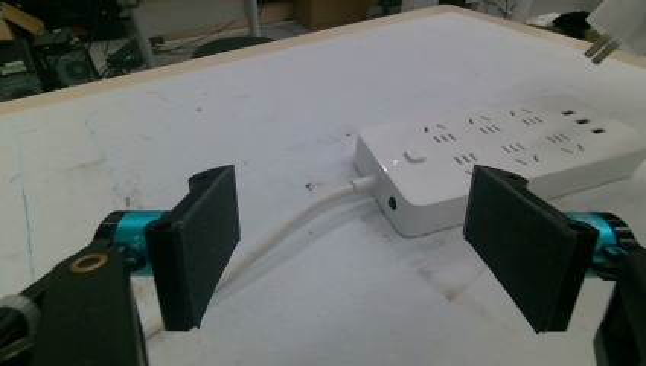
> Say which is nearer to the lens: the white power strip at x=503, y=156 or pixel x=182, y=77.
The white power strip at x=503, y=156.
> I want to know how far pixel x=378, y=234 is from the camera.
About 21.3 cm.
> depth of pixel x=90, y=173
About 25.0 cm.
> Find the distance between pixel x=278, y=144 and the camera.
About 28.3 cm.
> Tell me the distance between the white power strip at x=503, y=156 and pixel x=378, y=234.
About 10.5 cm.
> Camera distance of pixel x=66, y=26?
About 202.7 cm.
